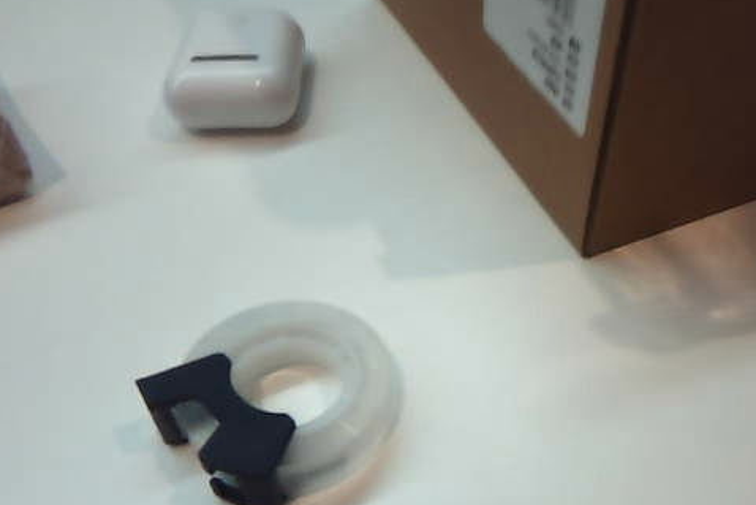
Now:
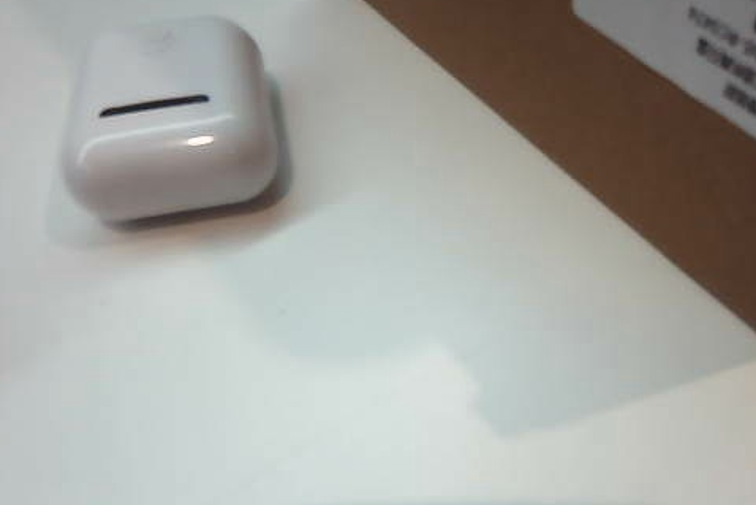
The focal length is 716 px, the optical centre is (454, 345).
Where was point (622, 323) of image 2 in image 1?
[489, 230]
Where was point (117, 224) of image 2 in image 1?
[192, 130]
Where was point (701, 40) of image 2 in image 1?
[533, 49]
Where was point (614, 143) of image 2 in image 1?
[505, 115]
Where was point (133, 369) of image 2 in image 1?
[184, 213]
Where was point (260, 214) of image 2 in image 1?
[283, 137]
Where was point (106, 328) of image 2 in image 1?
[174, 189]
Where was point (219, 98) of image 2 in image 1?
[264, 59]
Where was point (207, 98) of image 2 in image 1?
[257, 58]
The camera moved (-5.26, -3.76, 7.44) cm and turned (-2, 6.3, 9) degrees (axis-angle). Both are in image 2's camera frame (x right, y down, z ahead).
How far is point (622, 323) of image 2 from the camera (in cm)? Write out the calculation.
Same point in image 1: (489, 230)
Lens distortion: small
With the camera's turn undone = (489, 230) rotated by (2, -6.3, -9) degrees = (390, 206)
Disparity in x = 390 − 622 = -232 px
Pixels from centre = 390 − 454 = -64 px
Depth = (focal length × move right − pixels from centre × move ahead) / disparity = (716 × (-5.26) − (-64) × 7.44) / (-232) = (-3766.16 − (-476.16)) / (-232) = -3290 / (-232) = 14.2 cm
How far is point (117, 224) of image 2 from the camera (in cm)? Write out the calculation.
Same point in image 1: (192, 130)
Lens distortion: small
With the camera's turn undone = (192, 130) rotated by (2, -6.3, -9) degrees = (60, 144)
Disparity in y = 144 − 224 = -80 px
Pixels from centre = 144 − 345 = -201 px
Depth = (focal length × move down − pixels from centre × move ahead) / disparity = (716 × (-3.76) − (-201) × 7.44) / (-80) = (-2692.16 − (-1495.44)) / (-80) = -1196.72 / (-80) = 15.0 cm
